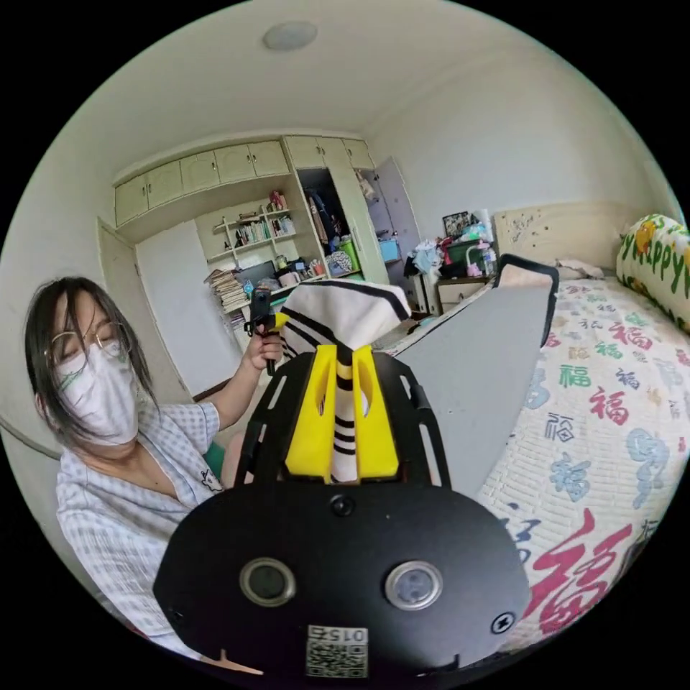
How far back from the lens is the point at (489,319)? ~2.5 feet
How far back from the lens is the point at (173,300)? ~6.4 feet
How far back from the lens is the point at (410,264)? ~6.7 feet
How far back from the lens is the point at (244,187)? ~5.8 feet
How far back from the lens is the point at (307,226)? ~6.9 feet
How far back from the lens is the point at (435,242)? ~6.3 feet
